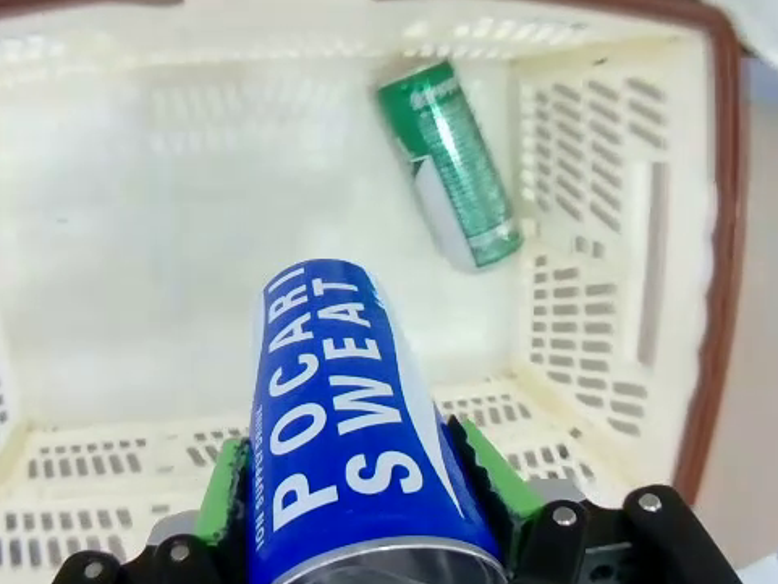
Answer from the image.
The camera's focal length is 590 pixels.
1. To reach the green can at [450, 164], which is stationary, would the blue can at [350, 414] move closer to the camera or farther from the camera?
Farther.
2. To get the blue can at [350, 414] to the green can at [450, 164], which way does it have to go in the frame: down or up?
Up.
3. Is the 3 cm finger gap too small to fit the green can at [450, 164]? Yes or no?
Yes.
